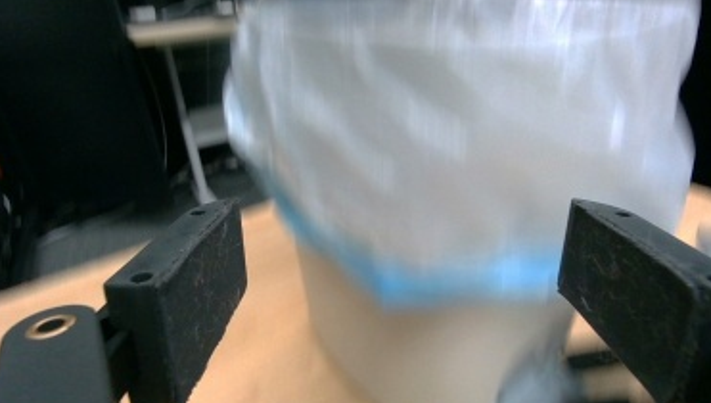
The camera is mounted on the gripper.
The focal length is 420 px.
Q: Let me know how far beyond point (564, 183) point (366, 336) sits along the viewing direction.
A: Point (366, 336) sits 0.08m further back.
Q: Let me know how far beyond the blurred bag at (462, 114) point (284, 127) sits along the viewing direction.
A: Point (284, 127) sits 0.04m further back.
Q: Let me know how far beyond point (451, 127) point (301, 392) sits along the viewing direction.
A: Point (301, 392) sits 0.15m further back.
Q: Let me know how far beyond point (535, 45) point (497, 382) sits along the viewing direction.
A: Point (497, 382) sits 0.10m further back.
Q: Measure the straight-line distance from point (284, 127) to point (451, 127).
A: The distance is about 0.08m.
